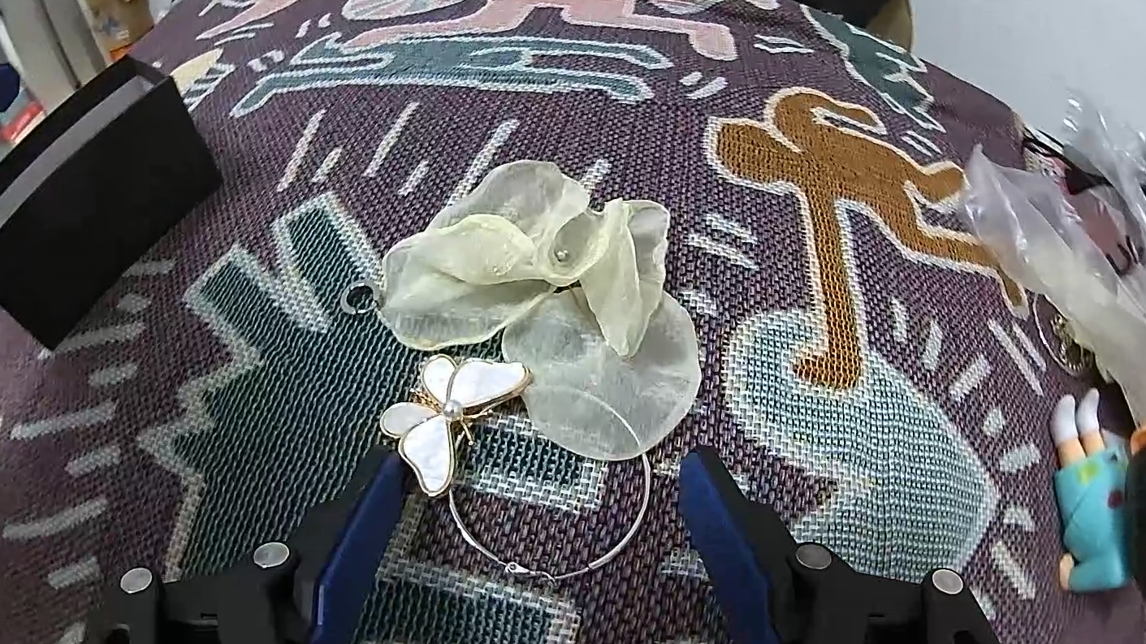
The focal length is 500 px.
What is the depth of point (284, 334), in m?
0.143
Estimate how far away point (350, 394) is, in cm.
13.3
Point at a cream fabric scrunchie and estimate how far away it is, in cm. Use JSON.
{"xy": [610, 350], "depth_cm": 13.7}
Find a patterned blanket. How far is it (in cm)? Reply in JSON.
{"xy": [880, 383], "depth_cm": 13.3}
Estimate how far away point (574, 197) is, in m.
0.140
